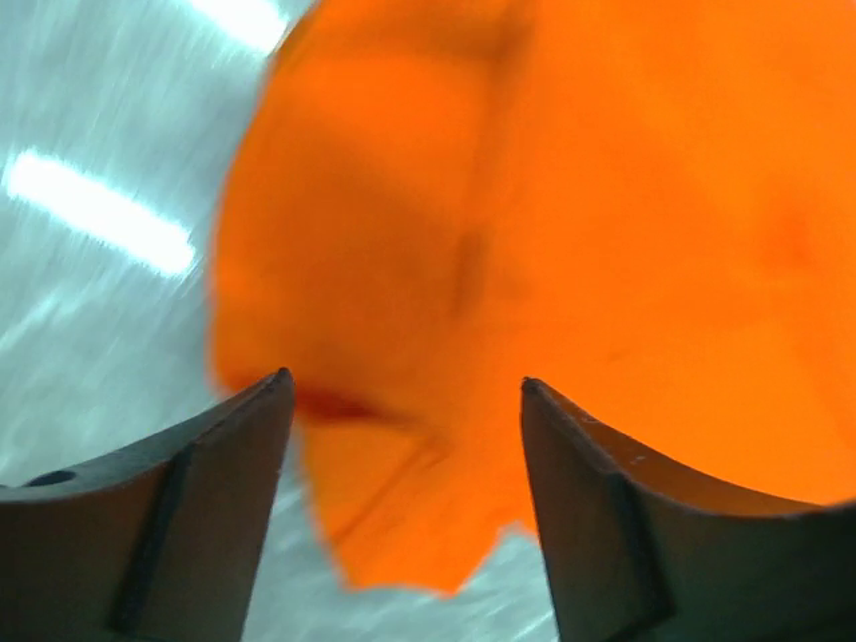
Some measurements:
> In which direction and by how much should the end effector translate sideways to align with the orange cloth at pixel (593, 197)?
right 0.08 m
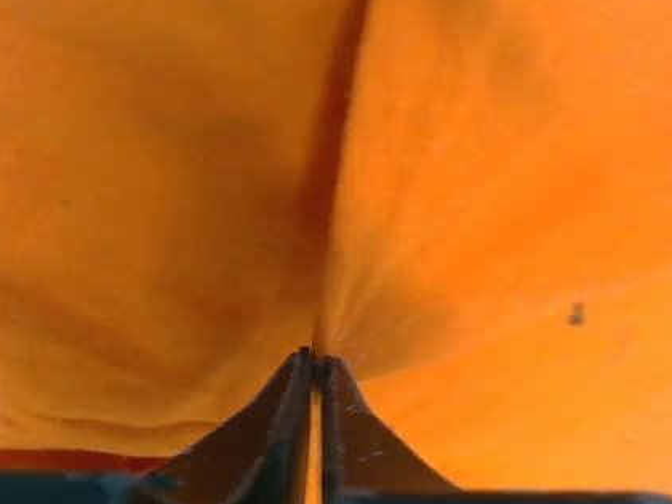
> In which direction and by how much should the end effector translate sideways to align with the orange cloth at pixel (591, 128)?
right 0.07 m
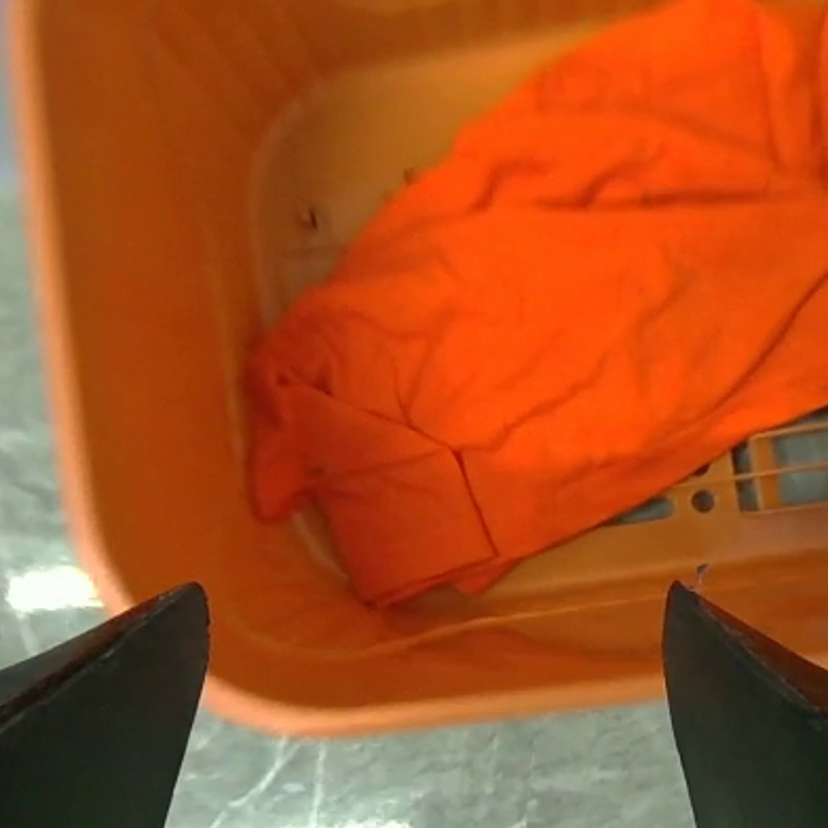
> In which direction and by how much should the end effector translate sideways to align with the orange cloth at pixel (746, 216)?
right 0.11 m
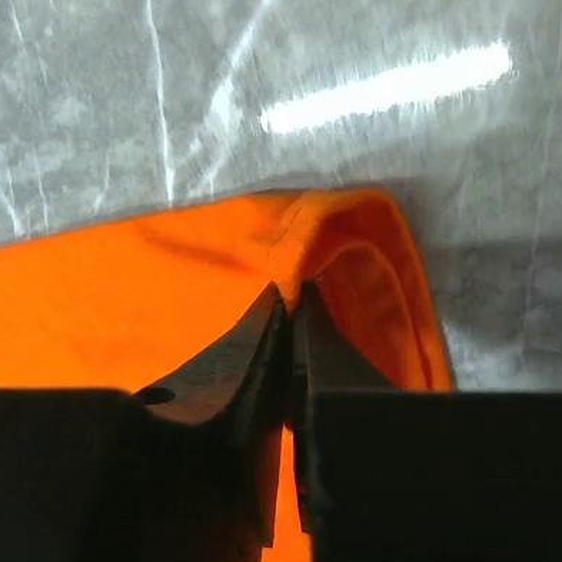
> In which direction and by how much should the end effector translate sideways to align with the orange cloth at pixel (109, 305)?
left 0.08 m
